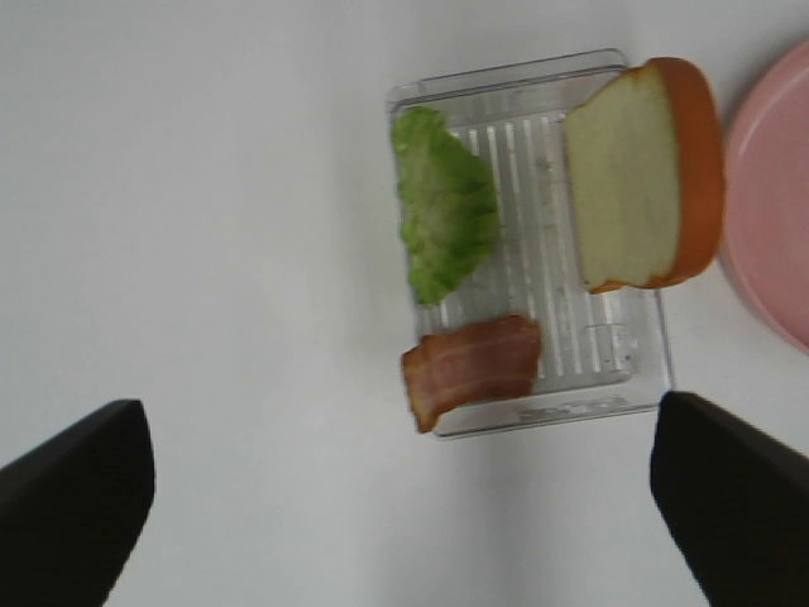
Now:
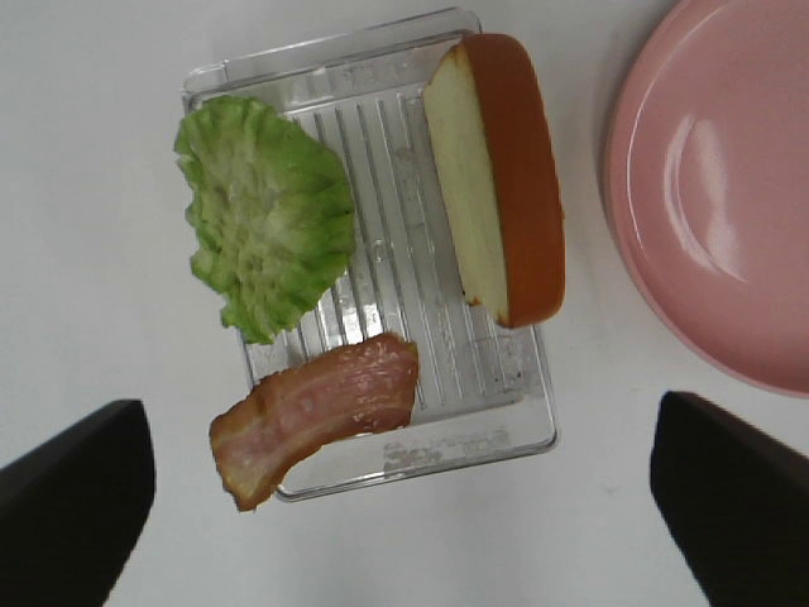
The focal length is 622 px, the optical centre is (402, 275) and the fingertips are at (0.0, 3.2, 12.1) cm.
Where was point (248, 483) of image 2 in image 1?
[424, 411]
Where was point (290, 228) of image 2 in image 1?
[444, 220]
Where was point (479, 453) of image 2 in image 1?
[603, 410]
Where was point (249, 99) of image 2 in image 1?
[434, 111]
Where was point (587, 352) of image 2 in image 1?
[687, 341]
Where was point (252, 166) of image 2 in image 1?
[425, 166]
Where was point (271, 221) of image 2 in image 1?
[432, 214]
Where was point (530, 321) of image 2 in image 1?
[681, 278]
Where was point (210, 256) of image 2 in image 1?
[410, 225]
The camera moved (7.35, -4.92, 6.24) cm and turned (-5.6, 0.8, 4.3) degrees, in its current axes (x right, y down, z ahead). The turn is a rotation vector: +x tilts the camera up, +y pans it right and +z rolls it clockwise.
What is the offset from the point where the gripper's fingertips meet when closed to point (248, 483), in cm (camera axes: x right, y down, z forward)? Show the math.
In image 1: (424, 411)
Lens distortion: small
With the camera's turn undone = (424, 411) rotated by (5.6, -0.8, -4.3) degrees = (423, 347)
Shift in x = 423 − 248 = 175 px
Pixels from centre = 423 − 402 = 21 px
Depth = (focal length × move right − pixels from centre × move ahead) / shift = (622 × 7.35 − 21 × 6.24) / 175 = (4571.7 − 131.04) / 175 = 4440.66 / 175 = 25.4 cm
Right of the camera = (x − centre x) × depth / focal length = (248 − 402) × 25.4 / 622 = -6.3 cm
Down from the camera = (y − centre y) × depth / focal length = (483 − 275) × 25.4 / 622 = 8.5 cm
From the fingertips = (right, down, depth) − fingertips = (-6.3, 8.5, 25.4) − (0.0, 3.2, 12.1) = (-6.3, 5.3, 13.3) cm
Between the fingers? no
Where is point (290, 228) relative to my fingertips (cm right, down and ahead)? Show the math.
In image 1: (444, 220)
Lens distortion: small
With the camera's turn undone = (444, 220) rotated by (5.6, -0.8, -4.3) degrees = (429, 155)
Shift in x = 429 − 290 = 139 px
Pixels from centre = 429 − 402 = 27 px
Depth = (focal length × move right − pixels from centre × move ahead) / shift = (622 × 7.35 − 27 × 6.24) / 139 = (4571.7 − 168.48) / 139 = 4403.22 / 139 = 31.7 cm
Right of the camera = (x − centre x) × depth / focal length = (290 − 402) × 31.7 / 622 = -5.7 cm
Down from the camera = (y − centre y) × depth / focal length = (228 − 275) × 31.7 / 622 = -2.4 cm
From the fingertips = (right, down, depth) − fingertips = (-5.7, -2.4, 31.7) − (0.0, 3.2, 12.1) = (-5.7, -5.6, 19.6) cm
Between the fingers? no
